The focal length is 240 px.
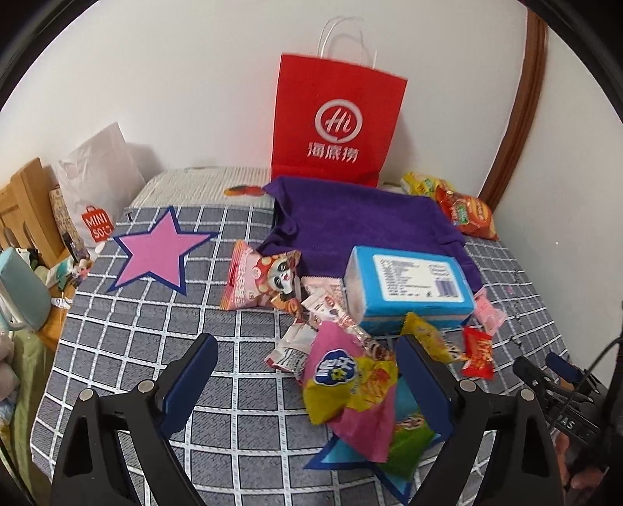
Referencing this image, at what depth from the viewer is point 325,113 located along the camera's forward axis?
35.2 cm

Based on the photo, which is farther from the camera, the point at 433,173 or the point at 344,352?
the point at 433,173

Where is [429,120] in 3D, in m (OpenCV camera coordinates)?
(0.313, -0.385, 0.464)

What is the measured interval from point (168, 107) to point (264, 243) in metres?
0.435

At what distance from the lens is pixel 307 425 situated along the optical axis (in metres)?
0.182

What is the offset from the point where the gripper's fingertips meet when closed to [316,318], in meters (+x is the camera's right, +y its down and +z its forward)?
(0.011, 0.017, 0.127)

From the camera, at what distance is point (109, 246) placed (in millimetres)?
290

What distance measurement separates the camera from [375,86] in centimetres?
31.3

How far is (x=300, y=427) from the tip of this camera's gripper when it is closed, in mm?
116

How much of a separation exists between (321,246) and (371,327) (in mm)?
149

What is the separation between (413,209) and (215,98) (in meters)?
0.489

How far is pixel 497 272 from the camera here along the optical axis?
0.389 meters

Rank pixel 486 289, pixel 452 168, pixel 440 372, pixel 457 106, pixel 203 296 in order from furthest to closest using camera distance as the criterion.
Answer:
pixel 452 168
pixel 457 106
pixel 486 289
pixel 203 296
pixel 440 372

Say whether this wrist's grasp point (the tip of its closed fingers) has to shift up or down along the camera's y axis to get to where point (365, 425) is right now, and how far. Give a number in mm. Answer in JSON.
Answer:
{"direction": "down", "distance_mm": 88}

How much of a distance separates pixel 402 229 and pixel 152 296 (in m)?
0.421

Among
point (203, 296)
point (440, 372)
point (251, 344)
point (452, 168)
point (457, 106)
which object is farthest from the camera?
point (452, 168)

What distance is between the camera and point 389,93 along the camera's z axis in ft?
1.055

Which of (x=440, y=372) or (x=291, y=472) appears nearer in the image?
(x=440, y=372)

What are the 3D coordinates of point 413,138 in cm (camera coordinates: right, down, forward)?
(27.3, -34.0, 50.4)

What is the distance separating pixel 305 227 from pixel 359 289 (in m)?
0.167

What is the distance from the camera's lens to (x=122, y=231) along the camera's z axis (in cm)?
31.5

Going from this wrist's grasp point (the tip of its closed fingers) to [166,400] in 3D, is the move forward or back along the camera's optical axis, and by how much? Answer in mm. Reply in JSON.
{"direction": "back", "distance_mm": 71}

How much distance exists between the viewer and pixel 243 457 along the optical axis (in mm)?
153

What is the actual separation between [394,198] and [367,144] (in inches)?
4.88

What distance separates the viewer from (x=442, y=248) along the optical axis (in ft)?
1.298

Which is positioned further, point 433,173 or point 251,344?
point 433,173

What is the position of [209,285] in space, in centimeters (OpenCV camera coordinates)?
(-12.1, 1.9, 28.0)
